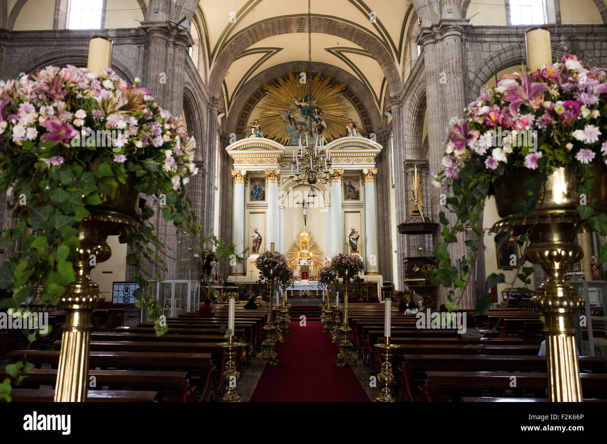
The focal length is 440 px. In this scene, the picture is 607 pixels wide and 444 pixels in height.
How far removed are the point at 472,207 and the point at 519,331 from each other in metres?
8.00

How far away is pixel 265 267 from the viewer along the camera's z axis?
835cm

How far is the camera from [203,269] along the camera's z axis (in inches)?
611

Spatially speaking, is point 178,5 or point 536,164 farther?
point 178,5

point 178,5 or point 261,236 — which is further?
point 261,236

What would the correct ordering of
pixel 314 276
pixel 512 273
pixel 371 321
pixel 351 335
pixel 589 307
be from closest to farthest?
1. pixel 589 307
2. pixel 371 321
3. pixel 351 335
4. pixel 512 273
5. pixel 314 276

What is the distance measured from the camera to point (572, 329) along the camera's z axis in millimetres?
1323

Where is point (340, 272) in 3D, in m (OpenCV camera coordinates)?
(0.73, 1.01, 8.75)

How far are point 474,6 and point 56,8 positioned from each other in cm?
1119

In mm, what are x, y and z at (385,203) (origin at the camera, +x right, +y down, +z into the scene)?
(3816, -843, 20219)

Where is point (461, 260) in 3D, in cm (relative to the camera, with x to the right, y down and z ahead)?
(52, 13, 145)

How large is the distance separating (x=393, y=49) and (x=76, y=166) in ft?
53.0

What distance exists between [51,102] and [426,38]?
11.0m

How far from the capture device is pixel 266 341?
662 centimetres

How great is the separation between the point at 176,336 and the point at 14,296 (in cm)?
384

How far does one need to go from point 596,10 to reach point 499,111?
513 inches

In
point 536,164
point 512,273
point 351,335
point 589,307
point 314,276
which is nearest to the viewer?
point 536,164

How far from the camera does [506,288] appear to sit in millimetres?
13430

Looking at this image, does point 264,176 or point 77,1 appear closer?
point 77,1

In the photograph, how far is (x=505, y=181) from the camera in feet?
4.66

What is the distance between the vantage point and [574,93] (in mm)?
1372

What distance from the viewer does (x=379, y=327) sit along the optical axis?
5.78 m

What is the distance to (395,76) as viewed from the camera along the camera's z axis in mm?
16078
